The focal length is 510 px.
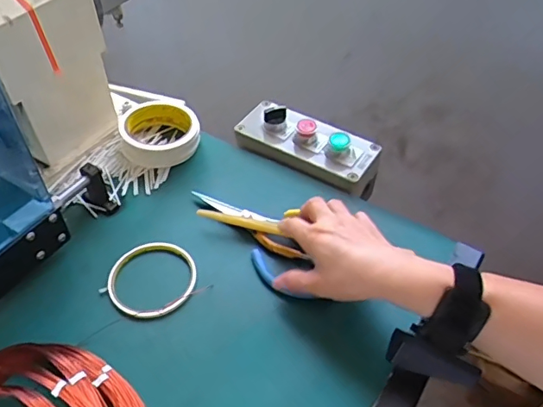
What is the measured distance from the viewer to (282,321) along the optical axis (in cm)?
47.6

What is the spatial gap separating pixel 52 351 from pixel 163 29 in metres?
1.410

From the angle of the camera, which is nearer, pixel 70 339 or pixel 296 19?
pixel 70 339

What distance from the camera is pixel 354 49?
1227 millimetres

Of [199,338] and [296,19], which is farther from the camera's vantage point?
[296,19]

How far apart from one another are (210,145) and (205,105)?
1.163 m

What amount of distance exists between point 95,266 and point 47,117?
17.8 cm

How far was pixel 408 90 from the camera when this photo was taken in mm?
1227

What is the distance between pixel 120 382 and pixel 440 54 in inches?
33.53

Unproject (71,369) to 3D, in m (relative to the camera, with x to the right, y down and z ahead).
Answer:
(-0.169, 0.140, 0.427)

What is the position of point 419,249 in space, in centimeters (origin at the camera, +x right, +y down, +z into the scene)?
(16.7, 5.2, 57.0)

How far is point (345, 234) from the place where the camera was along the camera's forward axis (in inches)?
17.75

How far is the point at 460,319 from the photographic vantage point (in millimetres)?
386

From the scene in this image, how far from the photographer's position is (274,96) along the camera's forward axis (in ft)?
5.233

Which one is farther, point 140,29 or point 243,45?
point 140,29

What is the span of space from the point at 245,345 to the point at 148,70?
4.906 feet

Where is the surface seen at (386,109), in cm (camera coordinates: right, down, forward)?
(28.7, -23.6, 126.6)

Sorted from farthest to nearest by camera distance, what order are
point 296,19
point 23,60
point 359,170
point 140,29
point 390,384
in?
point 140,29, point 296,19, point 359,170, point 23,60, point 390,384

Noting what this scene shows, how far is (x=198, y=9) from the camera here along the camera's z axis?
1.545 meters

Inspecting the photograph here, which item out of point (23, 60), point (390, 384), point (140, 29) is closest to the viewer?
point (390, 384)

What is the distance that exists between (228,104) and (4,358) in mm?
1379

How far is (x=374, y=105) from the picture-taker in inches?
50.96

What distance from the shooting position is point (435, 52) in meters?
1.010
